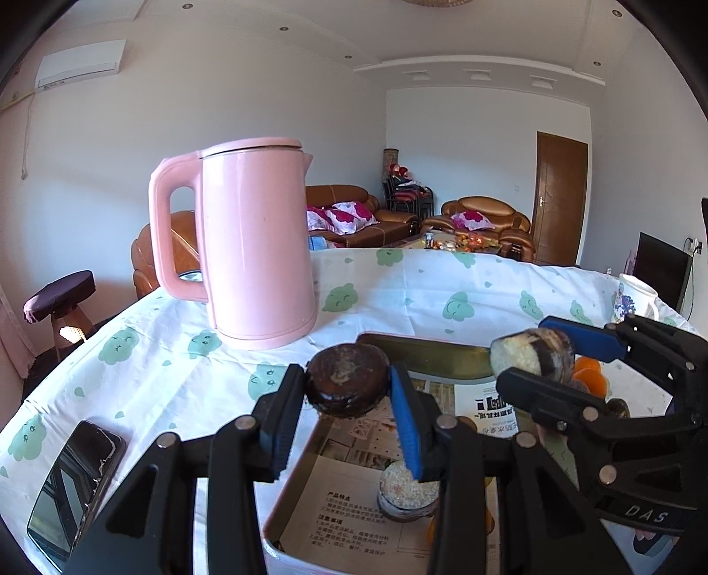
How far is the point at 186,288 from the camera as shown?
0.270 metres

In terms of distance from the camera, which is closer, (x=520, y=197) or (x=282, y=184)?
(x=282, y=184)

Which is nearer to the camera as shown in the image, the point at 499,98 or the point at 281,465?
the point at 281,465

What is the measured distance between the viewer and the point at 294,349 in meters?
0.295

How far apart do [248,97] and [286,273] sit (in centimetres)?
282.6

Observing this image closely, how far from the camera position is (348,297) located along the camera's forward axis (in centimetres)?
39.9

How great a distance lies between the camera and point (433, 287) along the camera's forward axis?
401 millimetres

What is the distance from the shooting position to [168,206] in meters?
0.227

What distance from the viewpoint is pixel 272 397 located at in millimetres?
93

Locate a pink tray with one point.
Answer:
[283, 542]

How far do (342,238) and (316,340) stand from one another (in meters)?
2.149

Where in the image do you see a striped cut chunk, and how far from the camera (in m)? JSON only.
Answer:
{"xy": [533, 354], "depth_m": 0.098}

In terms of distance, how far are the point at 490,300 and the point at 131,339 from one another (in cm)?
51.4

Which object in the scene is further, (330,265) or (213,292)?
(330,265)

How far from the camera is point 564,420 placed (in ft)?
0.230

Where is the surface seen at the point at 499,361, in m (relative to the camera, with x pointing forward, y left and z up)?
(0.111, -0.072, -0.028)

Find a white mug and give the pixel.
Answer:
[633, 303]

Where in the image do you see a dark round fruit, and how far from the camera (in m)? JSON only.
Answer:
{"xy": [348, 384], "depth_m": 0.106}

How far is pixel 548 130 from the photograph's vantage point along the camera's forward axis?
2.554 metres

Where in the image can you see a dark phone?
(73,487)

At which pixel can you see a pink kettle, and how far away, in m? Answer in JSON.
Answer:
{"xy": [255, 248], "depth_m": 0.261}

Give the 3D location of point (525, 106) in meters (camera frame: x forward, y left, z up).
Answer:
(2.601, -2.727, 2.981)

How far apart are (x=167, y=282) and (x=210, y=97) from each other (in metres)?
2.589
